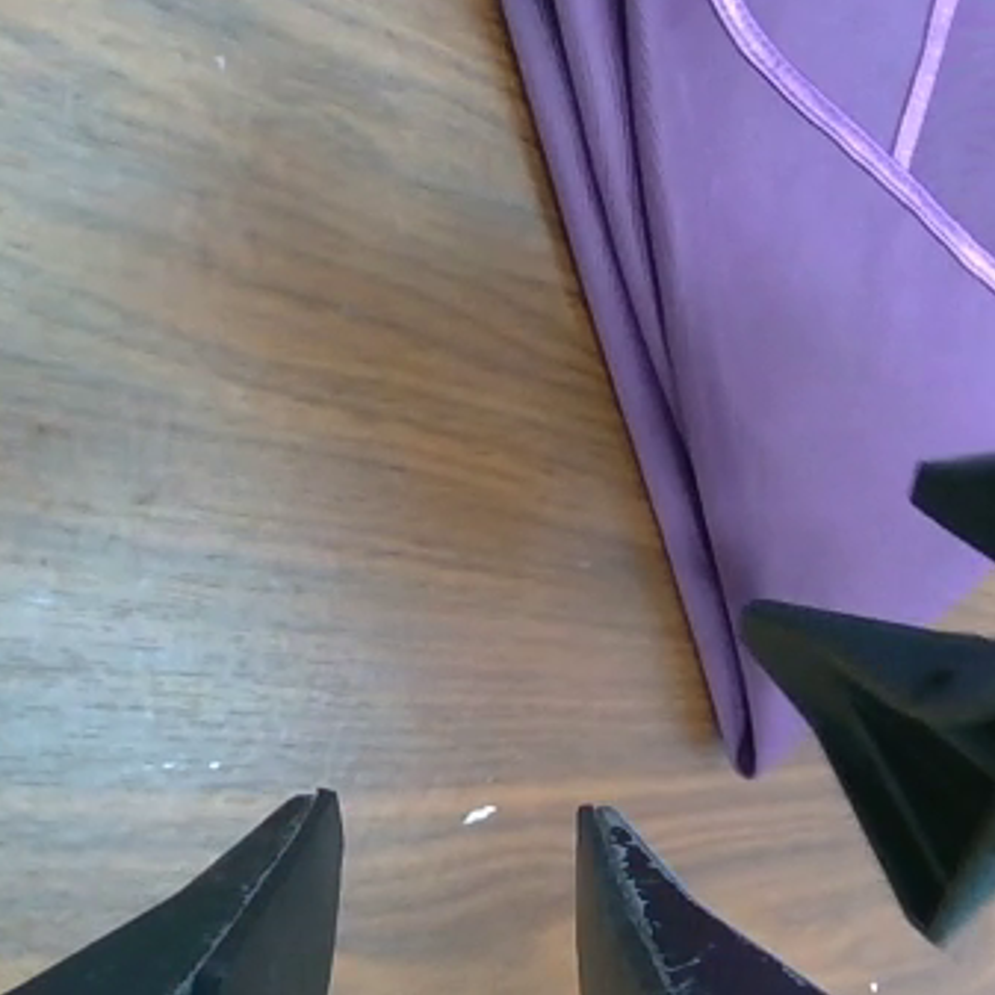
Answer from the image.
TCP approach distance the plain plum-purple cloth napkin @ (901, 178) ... 22 centimetres
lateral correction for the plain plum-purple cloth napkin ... right
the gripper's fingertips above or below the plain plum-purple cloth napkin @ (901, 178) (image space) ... below
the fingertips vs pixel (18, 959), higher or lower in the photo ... higher
